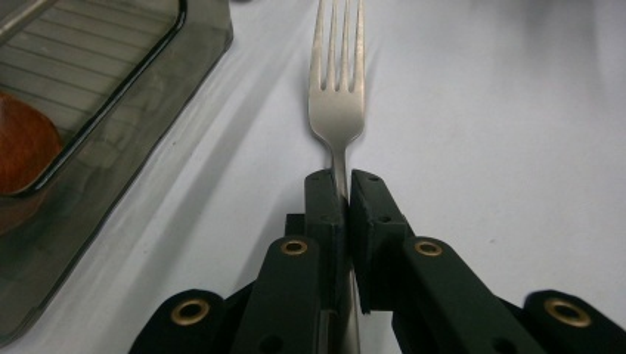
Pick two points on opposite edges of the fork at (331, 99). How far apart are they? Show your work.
Actual span ≈ 2.3 cm
Endpoints: (309, 99), (363, 99)
Span in the image = 363 - 309 = 54 px
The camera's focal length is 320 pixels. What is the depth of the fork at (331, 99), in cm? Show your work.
Depth = focal length * actual span / span in the image = 320 * 2.3 / 54 = 13.6 cm
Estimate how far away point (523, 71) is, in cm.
15.9
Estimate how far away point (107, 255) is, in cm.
10.4
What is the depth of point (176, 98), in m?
0.125
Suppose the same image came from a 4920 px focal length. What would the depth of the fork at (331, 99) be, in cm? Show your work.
Depth = focal length * actual span / span in the image = 4920 * 2.3 / 54 = 209.6 cm
